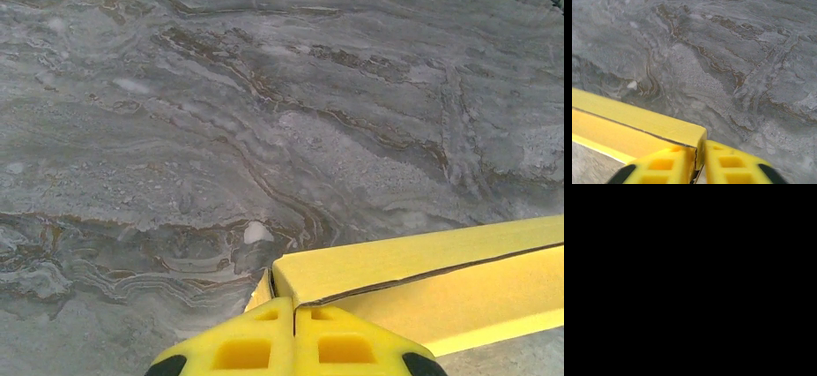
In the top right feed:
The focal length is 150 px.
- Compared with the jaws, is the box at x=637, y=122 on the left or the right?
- left
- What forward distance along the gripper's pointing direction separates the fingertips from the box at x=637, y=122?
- 0.8 centimetres
